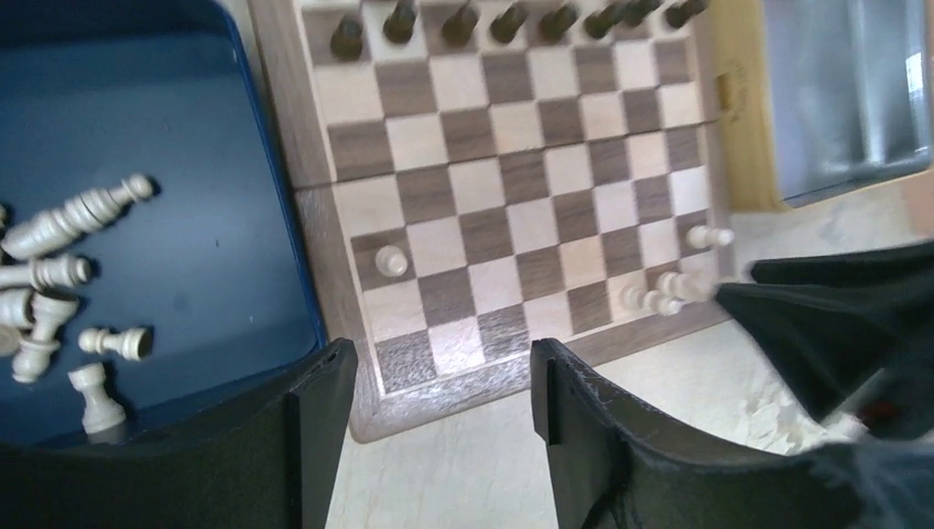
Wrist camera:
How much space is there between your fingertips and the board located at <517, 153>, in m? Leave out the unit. 0.166
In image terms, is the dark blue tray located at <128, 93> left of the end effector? yes
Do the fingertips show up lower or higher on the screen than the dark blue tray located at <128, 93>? lower
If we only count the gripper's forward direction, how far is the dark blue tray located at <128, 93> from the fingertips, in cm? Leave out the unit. 14.0
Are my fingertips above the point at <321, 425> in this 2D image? yes
